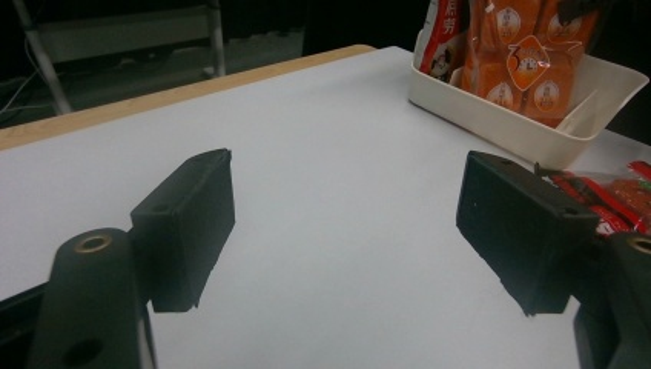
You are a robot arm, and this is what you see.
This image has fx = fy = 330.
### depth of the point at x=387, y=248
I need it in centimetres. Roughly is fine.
That's 27 cm.

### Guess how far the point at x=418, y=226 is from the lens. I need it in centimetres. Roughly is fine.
It's about 29 cm away.

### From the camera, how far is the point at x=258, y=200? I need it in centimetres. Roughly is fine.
29 cm.

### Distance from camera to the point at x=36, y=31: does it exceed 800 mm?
Yep

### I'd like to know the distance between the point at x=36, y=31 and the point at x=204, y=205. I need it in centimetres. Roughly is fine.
Estimated: 165 cm.

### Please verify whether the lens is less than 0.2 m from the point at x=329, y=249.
Nope

